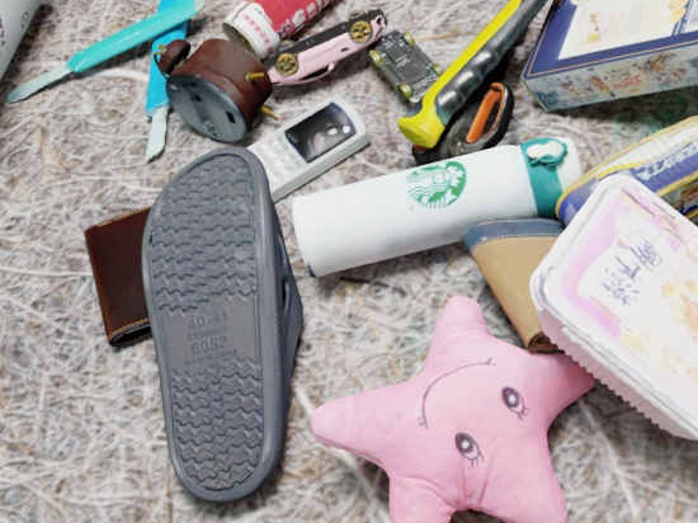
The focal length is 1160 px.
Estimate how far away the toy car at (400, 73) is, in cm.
101.5
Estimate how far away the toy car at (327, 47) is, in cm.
103.9
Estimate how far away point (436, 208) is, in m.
0.874
